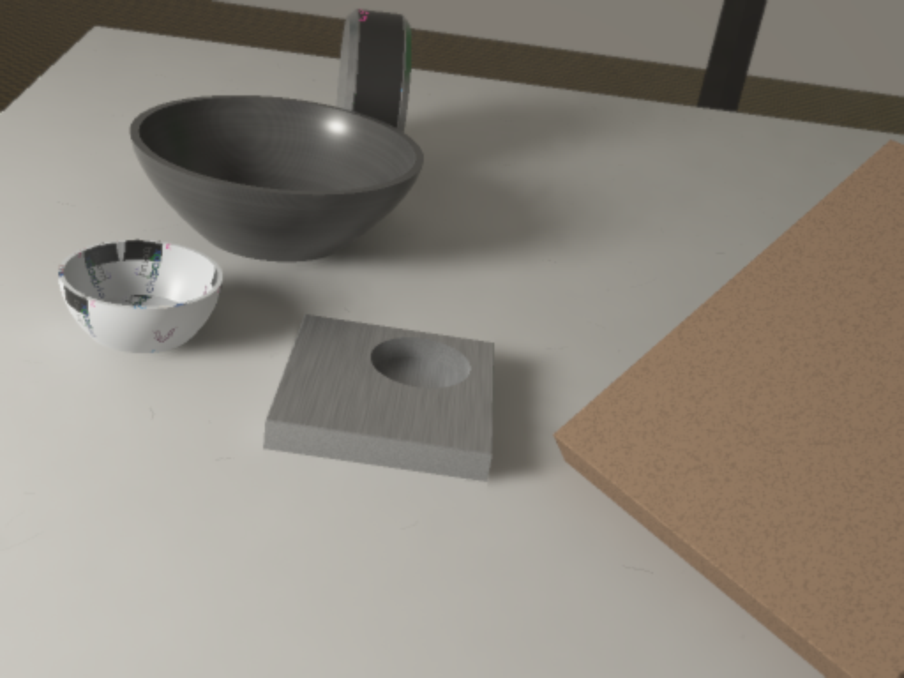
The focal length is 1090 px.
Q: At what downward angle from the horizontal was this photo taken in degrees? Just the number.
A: 28
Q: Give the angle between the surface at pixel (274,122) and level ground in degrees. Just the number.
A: 64
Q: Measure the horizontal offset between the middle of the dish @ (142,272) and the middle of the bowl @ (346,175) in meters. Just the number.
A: 0.120
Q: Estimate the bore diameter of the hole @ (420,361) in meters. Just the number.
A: 0.039
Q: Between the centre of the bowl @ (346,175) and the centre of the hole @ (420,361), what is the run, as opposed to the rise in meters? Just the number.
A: 0.154
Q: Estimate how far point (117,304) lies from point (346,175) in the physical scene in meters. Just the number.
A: 0.196
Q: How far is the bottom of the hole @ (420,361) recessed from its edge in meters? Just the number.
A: 0.009
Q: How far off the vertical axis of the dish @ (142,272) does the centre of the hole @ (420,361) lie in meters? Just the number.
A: 0.114
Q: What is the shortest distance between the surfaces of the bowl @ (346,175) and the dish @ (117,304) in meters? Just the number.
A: 0.026
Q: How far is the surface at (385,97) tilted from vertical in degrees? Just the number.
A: 8
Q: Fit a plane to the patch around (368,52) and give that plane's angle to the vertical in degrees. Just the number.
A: 41
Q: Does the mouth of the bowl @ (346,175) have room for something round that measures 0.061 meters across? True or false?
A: True
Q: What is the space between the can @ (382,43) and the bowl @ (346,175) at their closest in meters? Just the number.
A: 0.023
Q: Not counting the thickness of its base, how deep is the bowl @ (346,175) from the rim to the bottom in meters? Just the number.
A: 0.042
